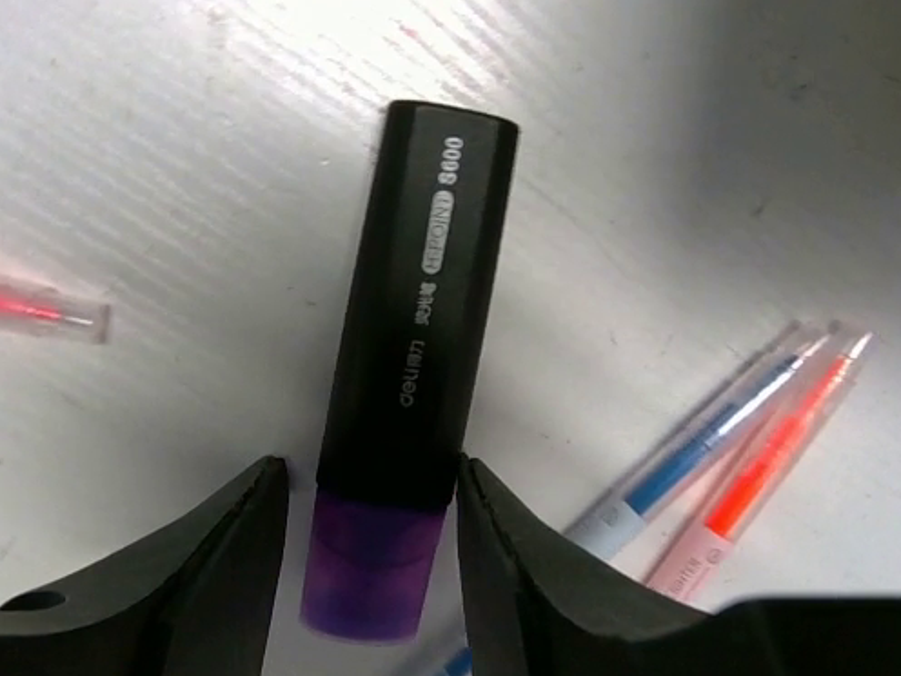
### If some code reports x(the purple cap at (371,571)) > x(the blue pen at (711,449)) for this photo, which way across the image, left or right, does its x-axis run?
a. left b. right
a

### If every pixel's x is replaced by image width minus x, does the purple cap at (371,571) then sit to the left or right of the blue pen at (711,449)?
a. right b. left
a

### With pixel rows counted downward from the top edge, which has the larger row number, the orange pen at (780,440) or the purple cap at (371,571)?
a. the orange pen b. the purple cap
b

